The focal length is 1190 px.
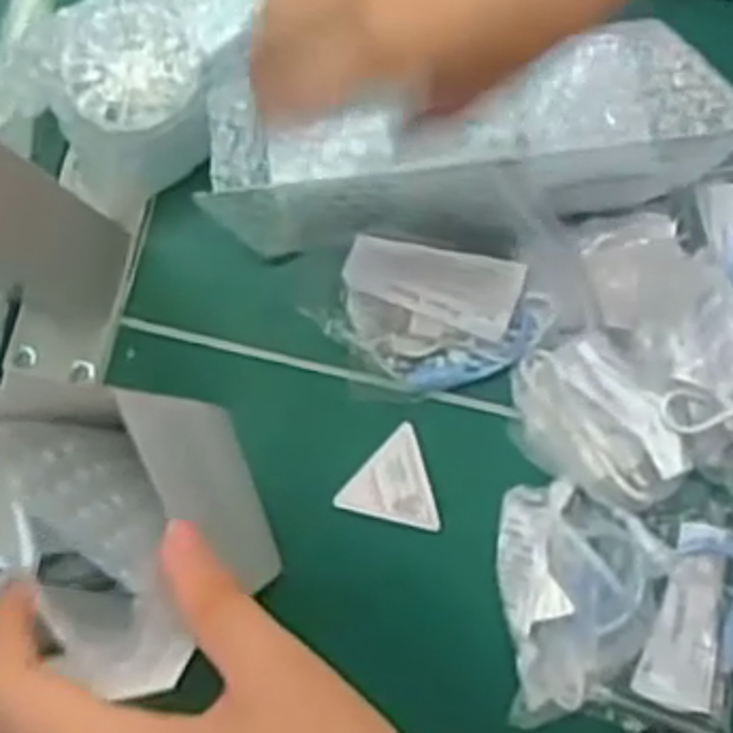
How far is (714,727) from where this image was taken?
468mm

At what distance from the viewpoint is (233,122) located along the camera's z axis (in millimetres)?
442

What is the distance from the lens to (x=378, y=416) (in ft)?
1.636

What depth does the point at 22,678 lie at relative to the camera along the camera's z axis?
0.289 meters

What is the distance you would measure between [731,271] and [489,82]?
17.6cm

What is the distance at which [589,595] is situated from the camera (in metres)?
0.462

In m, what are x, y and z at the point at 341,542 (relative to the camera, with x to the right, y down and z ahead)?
(-0.009, 0.070, 0.495)

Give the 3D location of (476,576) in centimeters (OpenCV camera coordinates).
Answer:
(4.5, 8.4, 49.2)

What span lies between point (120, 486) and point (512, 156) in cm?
18.4

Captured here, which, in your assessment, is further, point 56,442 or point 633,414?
point 633,414

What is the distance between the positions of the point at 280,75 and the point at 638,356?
0.642 feet

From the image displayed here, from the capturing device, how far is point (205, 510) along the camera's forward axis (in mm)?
495

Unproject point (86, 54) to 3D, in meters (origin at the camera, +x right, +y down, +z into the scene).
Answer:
(-0.106, -0.119, 0.451)

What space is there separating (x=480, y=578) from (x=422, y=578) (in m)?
0.023

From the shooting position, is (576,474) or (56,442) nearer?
(56,442)

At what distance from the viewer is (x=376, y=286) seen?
478 mm

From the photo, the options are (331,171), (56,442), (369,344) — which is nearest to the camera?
(56,442)

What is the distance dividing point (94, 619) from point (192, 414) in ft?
0.633

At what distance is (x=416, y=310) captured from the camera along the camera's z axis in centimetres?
48.2

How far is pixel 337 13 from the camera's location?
13.31 inches

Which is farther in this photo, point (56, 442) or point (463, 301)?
point (463, 301)

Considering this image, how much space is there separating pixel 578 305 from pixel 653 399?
0.048 meters

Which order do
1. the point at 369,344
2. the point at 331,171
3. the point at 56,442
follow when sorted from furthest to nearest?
1. the point at 369,344
2. the point at 331,171
3. the point at 56,442
